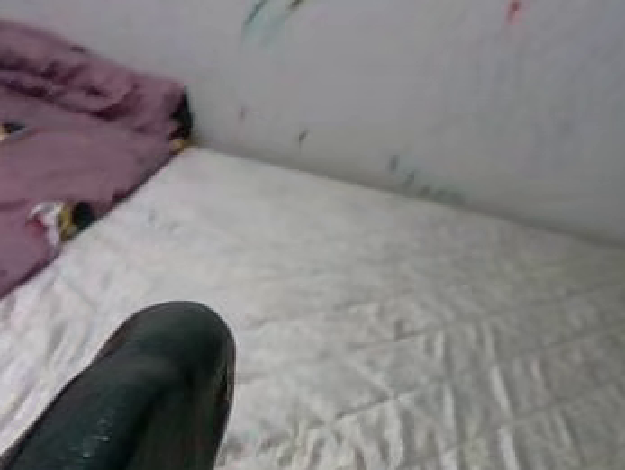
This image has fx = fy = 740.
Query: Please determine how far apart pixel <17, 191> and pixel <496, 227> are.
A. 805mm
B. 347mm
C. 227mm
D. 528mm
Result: A. 805mm
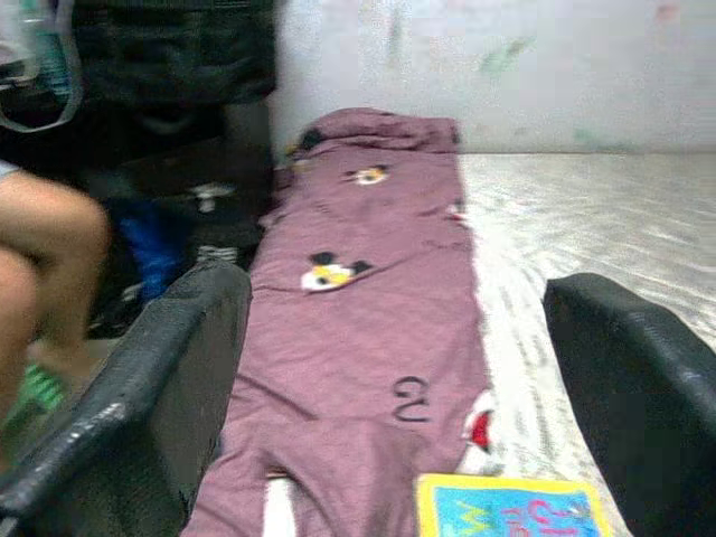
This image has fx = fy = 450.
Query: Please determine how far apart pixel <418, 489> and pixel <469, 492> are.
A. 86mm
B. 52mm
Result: B. 52mm
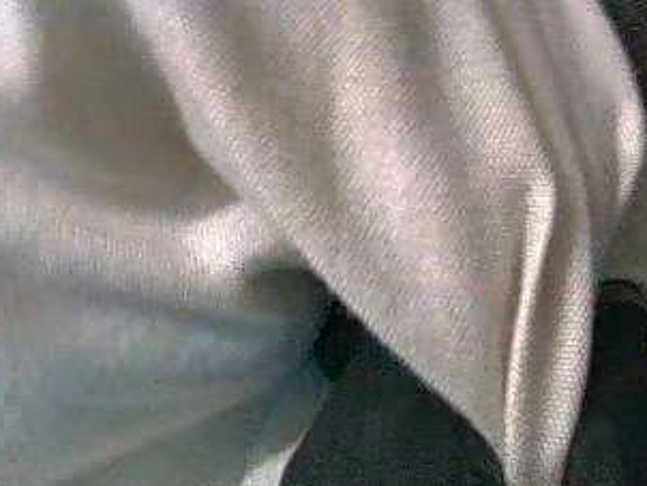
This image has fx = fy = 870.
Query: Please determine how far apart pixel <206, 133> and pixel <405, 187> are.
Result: 15mm
